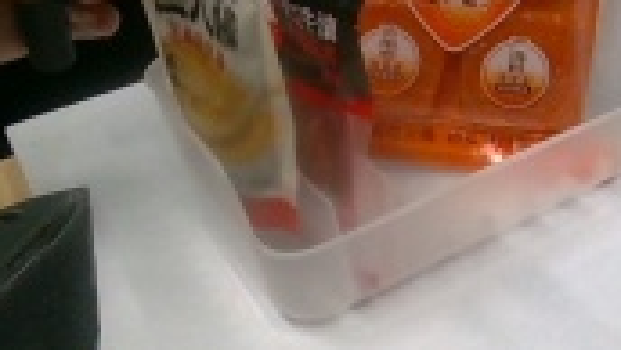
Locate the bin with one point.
(456, 218)
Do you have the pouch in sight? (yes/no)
yes
